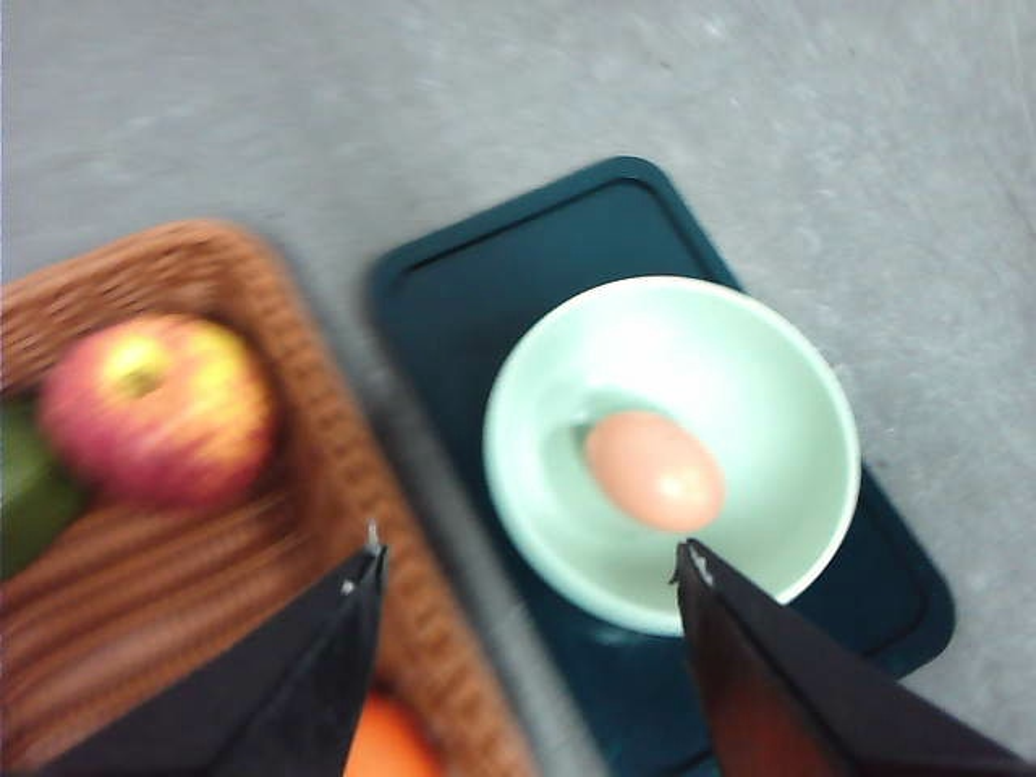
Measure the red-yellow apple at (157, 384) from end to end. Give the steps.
Physical size ≈ 6.8 cm
Endpoints: (157, 314), (157, 504)
Apparent size = 504 - 314 = 190 px
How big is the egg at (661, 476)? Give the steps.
Physical size ≈ 6.2 cm
Endpoints: (599, 423), (713, 521)
Apparent size = √((713 - 599)² + (521 - 423)²) = 150 px
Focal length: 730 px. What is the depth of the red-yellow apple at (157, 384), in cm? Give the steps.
Depth = focal length × physical size / apparent size = 730 × 6.8 / 190 = 26.1 cm
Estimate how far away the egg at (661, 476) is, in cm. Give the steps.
Depth = focal length × physical size / apparent size = 730 × 6.2 / 150 = 30.2 cm
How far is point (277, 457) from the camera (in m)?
0.304
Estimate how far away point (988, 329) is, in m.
0.368
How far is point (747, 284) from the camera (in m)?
0.370
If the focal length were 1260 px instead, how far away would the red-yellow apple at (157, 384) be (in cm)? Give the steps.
Depth = focal length × physical size / apparent size = 1260 × 6.8 / 190 = 45.1 cm
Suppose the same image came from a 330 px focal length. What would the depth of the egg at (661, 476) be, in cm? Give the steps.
Depth = focal length × physical size / apparent size = 330 × 6.2 / 150 = 13.6 cm
